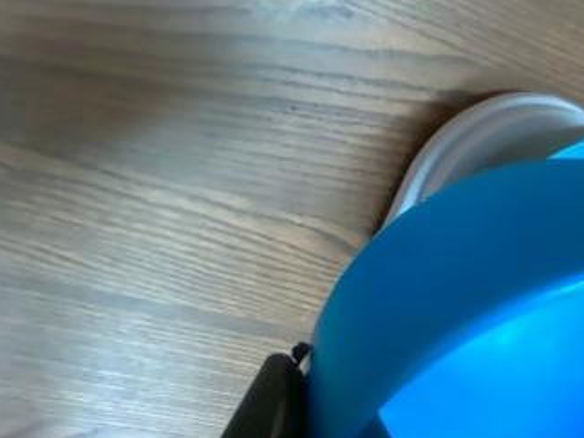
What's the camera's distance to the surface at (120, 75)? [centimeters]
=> 29.6cm
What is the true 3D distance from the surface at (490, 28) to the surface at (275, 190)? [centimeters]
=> 15.7cm
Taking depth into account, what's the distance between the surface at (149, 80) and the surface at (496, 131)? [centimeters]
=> 19.1cm
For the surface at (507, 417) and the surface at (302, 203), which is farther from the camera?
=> the surface at (302, 203)
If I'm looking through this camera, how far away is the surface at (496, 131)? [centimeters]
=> 32.3cm
